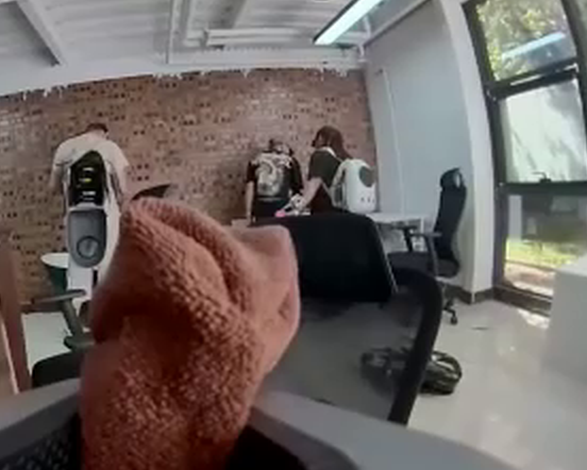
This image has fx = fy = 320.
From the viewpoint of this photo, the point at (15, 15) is 5.6 feet away.
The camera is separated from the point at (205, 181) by 10.4 feet.
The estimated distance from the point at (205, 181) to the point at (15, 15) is 8.0 feet.
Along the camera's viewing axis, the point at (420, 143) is 11.0 feet out.
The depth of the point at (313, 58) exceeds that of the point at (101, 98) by 2.9 feet.
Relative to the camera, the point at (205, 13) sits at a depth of 8.9 feet.
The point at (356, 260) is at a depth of 2.2 feet.
